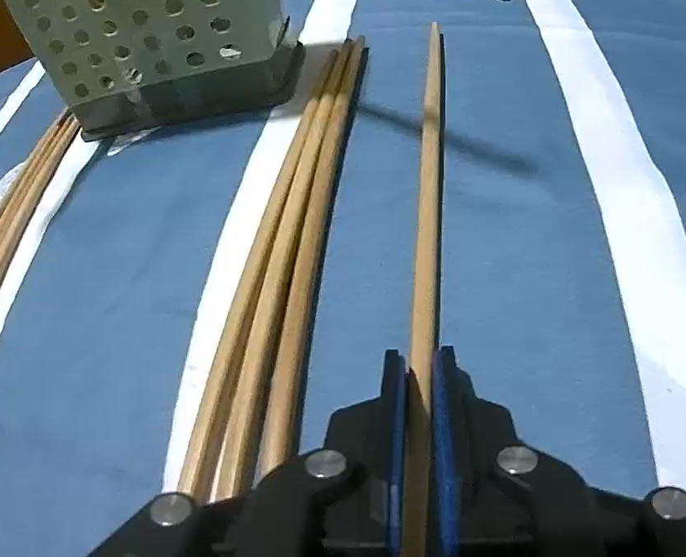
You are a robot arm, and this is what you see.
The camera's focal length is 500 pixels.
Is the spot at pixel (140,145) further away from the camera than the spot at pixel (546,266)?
Yes.
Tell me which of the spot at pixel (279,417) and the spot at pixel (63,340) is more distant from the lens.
spot at pixel (63,340)
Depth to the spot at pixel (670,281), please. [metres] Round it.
0.13
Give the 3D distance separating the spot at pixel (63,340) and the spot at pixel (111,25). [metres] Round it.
0.14
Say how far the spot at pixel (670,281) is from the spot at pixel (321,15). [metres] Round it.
0.24
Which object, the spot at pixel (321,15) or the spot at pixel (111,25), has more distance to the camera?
spot at pixel (321,15)
